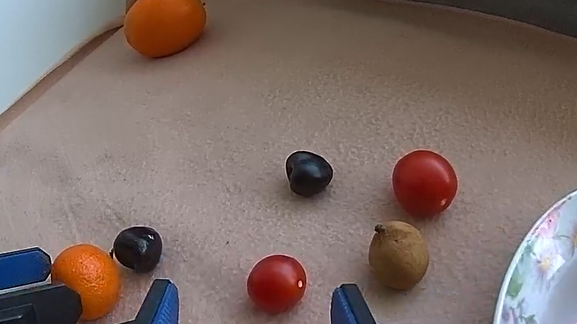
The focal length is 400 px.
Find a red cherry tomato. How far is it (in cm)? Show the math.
Location: (278, 277)
Endpoints: (252, 301), (301, 264)
Apparent size = √((301 − 252)² + (301 − 264)²) = 61 px
True size ≈ 2.6 cm
Depth = focal length × true size ÷ apparent size = 400 × 2.6 ÷ 61 = 17.0 cm
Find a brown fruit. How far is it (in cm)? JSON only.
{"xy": [397, 256], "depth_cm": 15.5}
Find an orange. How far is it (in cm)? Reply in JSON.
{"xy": [166, 18], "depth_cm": 32.4}
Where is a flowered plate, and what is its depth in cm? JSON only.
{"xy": [560, 274], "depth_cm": 13.1}
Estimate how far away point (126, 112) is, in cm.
30.3
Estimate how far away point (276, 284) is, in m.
0.163
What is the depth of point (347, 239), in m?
0.190
